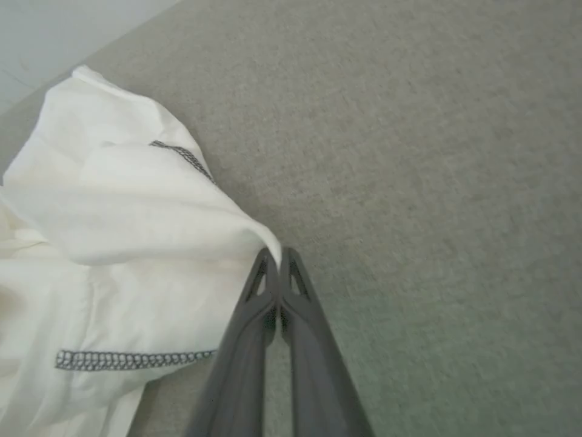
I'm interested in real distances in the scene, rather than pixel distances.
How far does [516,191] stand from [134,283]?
15.6cm

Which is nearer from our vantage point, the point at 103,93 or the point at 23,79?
the point at 103,93

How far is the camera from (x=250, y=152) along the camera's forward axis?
157 millimetres

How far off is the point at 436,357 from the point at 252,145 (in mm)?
124

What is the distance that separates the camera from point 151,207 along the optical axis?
0.431 ft

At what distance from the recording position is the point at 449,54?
14.6 centimetres

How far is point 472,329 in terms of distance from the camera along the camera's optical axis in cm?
10.3

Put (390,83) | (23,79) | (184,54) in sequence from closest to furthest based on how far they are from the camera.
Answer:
(390,83)
(184,54)
(23,79)

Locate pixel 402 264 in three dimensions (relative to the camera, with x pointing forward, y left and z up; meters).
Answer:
(0.116, -0.043, -0.018)

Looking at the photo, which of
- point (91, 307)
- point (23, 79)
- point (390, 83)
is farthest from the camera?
point (23, 79)

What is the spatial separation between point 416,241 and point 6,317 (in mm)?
190

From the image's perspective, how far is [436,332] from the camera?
105mm

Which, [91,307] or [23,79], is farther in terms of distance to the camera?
[23,79]

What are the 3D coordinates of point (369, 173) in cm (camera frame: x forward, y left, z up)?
(13.3, -3.5, 2.0)

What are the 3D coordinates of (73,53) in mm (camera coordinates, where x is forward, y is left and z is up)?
(468, 359, 273)

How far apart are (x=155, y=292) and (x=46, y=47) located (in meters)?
0.562

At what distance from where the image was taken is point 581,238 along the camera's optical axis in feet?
0.336

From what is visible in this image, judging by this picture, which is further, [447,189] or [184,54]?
[184,54]

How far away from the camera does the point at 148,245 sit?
0.124m

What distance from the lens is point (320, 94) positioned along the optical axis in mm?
159

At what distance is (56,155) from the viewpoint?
17.7cm

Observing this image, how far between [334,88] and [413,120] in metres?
0.046

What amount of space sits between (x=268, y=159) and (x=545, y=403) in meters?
0.138
